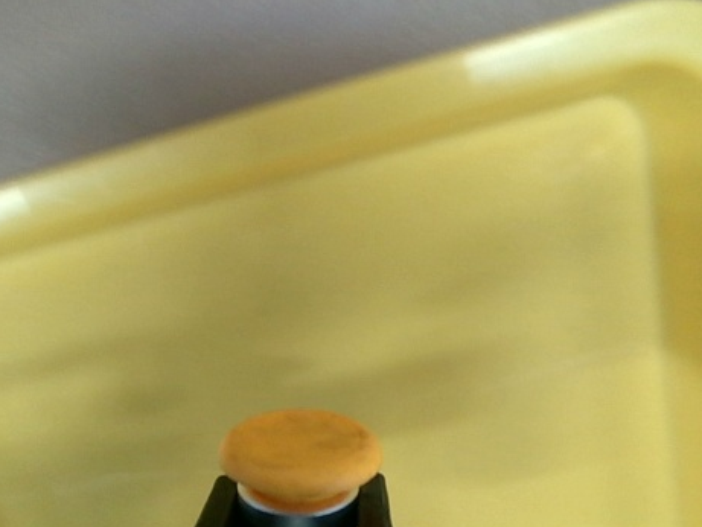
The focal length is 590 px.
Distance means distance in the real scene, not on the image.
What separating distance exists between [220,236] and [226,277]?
0.57 inches

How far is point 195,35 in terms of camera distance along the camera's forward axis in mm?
173

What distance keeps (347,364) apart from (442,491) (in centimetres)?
6.6

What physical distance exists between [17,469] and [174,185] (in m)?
0.147

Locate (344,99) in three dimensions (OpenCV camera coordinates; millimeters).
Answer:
(-2, -43, 158)

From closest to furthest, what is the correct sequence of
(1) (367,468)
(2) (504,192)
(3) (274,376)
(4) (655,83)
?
1. (1) (367,468)
2. (4) (655,83)
3. (2) (504,192)
4. (3) (274,376)

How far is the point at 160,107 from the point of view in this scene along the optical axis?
0.180 meters

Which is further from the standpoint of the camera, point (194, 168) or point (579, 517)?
point (579, 517)

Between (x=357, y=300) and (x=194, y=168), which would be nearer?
(x=194, y=168)

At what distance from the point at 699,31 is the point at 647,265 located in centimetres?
7.4

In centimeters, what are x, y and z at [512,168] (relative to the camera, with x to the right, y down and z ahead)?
(5.0, -2.9, 18.4)

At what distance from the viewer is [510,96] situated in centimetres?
16.2

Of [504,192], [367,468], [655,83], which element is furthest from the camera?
[504,192]

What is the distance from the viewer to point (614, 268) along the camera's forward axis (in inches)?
7.65

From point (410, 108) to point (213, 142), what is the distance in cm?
5.3

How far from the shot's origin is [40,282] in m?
0.201

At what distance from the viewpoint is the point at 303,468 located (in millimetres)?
128

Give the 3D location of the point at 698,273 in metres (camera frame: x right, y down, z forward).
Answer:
(0.104, 0.003, 0.178)

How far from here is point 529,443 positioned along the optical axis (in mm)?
218

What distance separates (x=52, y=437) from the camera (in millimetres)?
223

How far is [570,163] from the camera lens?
0.183 meters

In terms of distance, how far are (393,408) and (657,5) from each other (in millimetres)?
147

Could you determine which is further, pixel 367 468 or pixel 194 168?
pixel 194 168
